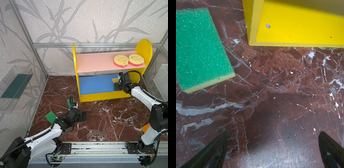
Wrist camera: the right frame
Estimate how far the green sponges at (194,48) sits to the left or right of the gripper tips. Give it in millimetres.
My estimate is 111 mm left.
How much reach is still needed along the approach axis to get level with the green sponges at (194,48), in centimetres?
About 8.2 cm, forward only.
